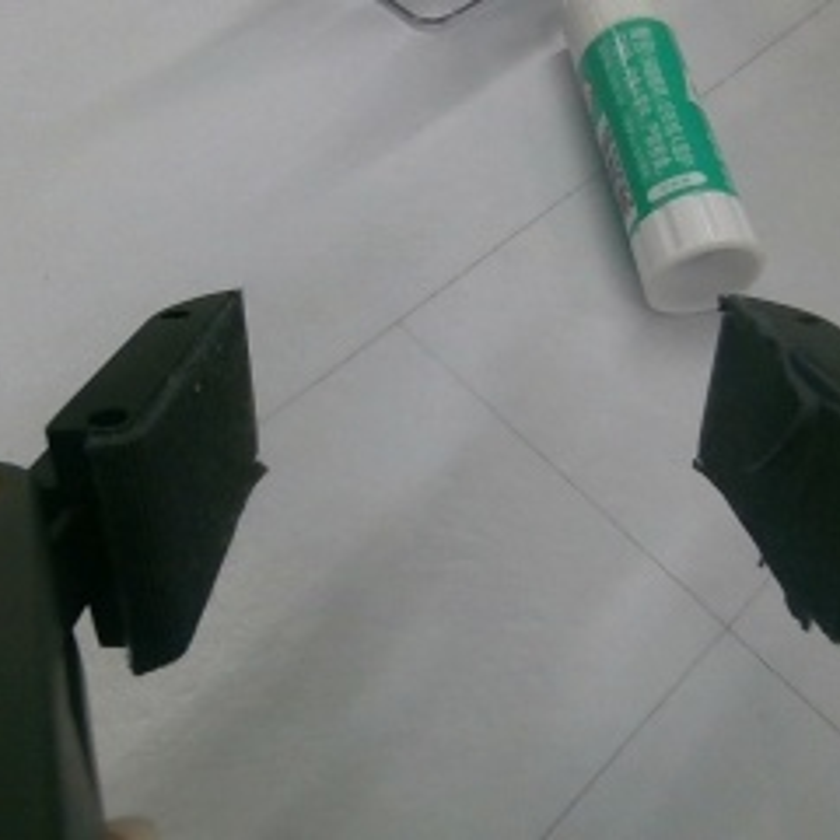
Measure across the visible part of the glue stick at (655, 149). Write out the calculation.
Actual size ≈ 2.5 cm
Opposite edges: (603, 166), (713, 132)
Apparent size = √((713 - 603)² + (166 - 132)²) = 115 px
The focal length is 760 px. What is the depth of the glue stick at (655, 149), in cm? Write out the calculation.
Depth = focal length × actual size / apparent size = 760 × 2.5 / 115 = 16.5 cm
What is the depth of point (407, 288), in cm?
17.7
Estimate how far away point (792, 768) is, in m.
0.131
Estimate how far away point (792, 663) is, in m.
0.139
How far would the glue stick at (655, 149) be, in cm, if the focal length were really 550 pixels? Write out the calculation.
Depth = focal length × actual size / apparent size = 550 × 2.5 / 115 = 12.0 cm
